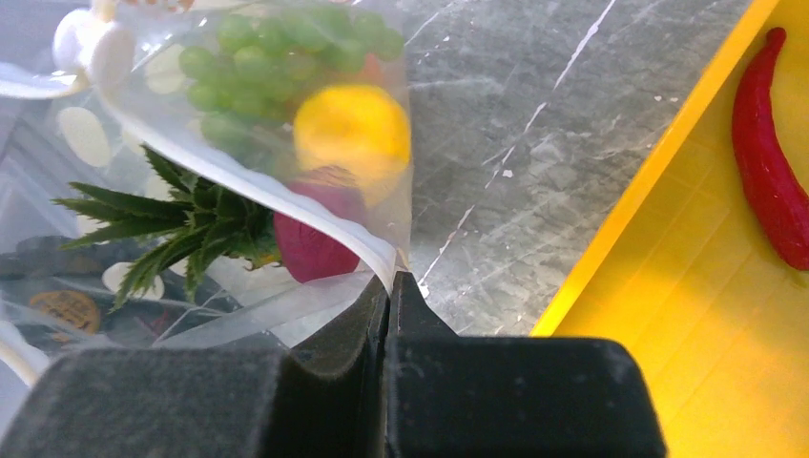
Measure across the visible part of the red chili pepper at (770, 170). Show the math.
Actual size ≈ 13.6 cm
Edges: (755, 57), (782, 259)
Size in pixels = sqrt((782 - 755)^2 + (259 - 57)^2) = 204 px
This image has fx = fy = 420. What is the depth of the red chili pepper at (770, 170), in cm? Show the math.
Distance = focal length * actual size / size in pixels = 420 * 13.6 / 204 = 28.0 cm
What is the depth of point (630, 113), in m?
0.312
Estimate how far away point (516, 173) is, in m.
0.338
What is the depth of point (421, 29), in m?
0.360
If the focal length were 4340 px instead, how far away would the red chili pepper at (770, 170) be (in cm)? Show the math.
Distance = focal length * actual size / size in pixels = 4340 * 13.6 / 204 = 289.3 cm
